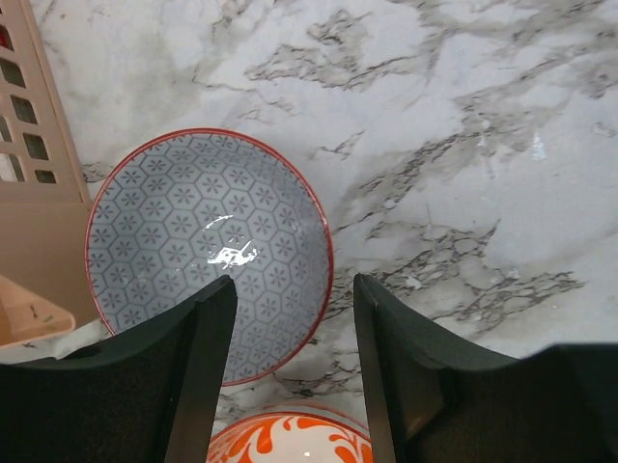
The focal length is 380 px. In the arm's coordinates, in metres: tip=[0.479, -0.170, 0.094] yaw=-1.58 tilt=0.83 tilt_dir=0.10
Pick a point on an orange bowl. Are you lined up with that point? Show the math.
Orange bowl: pixel (291, 449)
Going straight down, the gripper lands at: (314, 261)
Offset right in the picture ~ -0.013 m
Offset up in the picture ~ -0.110 m
Picture right, in the arm's axes = (cos(yaw), sin(yaw)) = (cos(-1.58), sin(-1.58)) = (-0.009, -1.000)
Picture up, in the arm's axes = (-sin(yaw), cos(yaw)) = (1.000, -0.009)
Move = offset right * picture right + offset up * picture up = -0.013 * (-0.009, -1.000) + (-0.110) * (1.000, -0.009) = (-0.110, 0.014) m
New position = tip + move = (0.479, -0.170) + (-0.110, 0.014) = (0.369, -0.156) m
Distance to move = sqrt((-0.110)**2 + 0.014**2) = 0.111 m
Lined up (within 0.02 m)? 0.111 >= 0.02, so no
